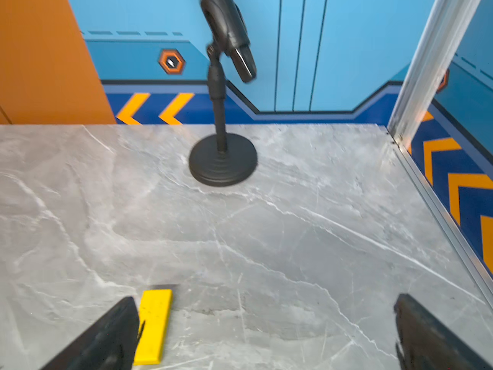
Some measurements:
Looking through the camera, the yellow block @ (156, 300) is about 10.6 inches away.
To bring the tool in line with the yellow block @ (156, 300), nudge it left.
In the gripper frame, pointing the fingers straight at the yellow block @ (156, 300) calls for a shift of 4.6 inches to the left and 6.0 inches down.
